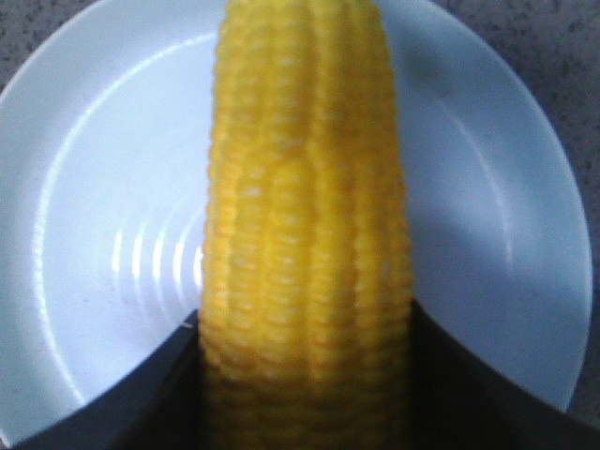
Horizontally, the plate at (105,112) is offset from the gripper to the left.
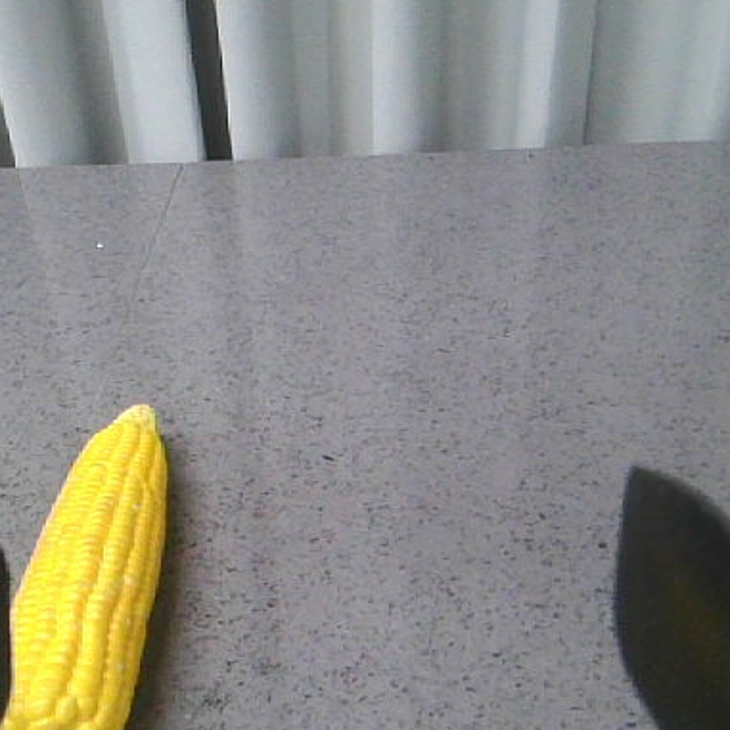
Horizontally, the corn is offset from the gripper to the left.
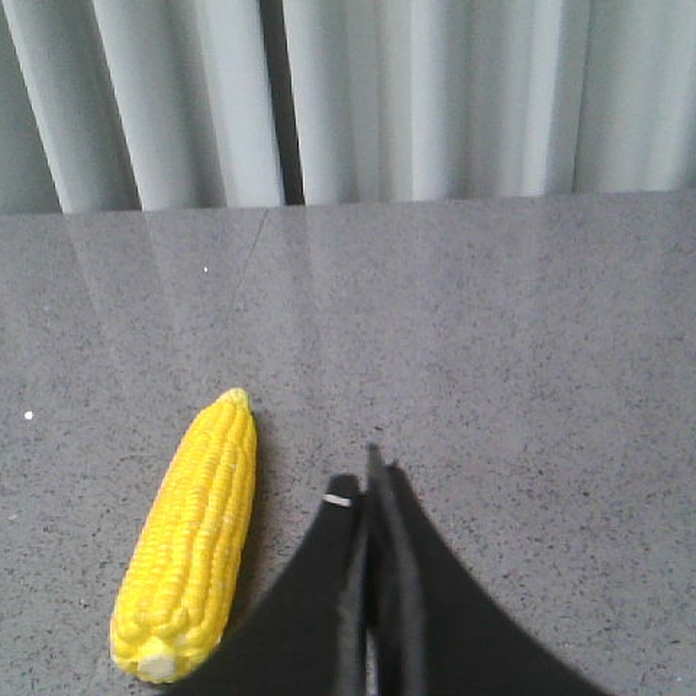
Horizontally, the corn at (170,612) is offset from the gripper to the left.
